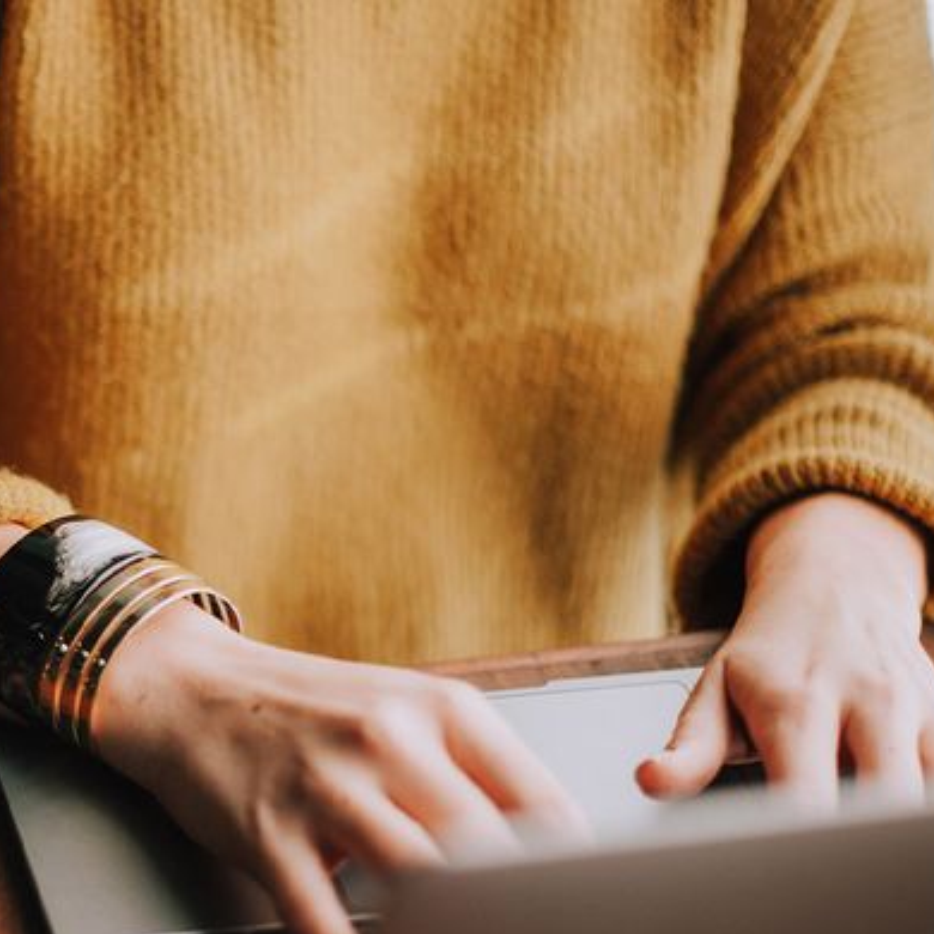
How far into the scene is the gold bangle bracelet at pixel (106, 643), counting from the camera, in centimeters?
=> 72.5 cm
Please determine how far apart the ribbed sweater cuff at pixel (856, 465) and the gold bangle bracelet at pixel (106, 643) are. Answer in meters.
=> 0.296 m
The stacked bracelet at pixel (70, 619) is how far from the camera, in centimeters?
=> 72.9 cm
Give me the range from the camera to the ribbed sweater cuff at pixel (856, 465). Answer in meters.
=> 0.858 m
